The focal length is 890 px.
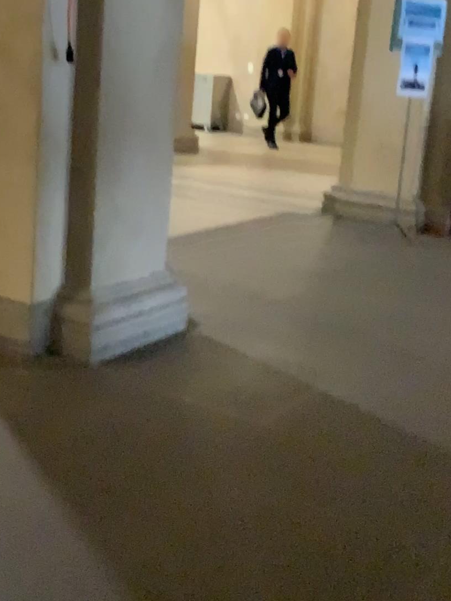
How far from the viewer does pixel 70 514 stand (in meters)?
2.47

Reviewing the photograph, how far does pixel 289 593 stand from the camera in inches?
87.1

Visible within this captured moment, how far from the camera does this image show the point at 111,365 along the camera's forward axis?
364cm

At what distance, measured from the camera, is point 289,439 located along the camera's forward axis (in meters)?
3.05

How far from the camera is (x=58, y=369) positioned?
139 inches

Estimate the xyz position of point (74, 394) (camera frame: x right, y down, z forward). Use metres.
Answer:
(-0.56, 0.35, 3.29)

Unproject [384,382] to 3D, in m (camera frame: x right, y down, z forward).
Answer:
(0.65, 0.33, 3.70)

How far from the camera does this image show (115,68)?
3.55 metres

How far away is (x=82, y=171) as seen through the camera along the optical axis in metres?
3.54

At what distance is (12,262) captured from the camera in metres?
3.57

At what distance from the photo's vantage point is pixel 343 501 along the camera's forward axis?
8.78 feet

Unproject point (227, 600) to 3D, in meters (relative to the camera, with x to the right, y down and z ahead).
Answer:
(0.00, 0.70, 2.16)
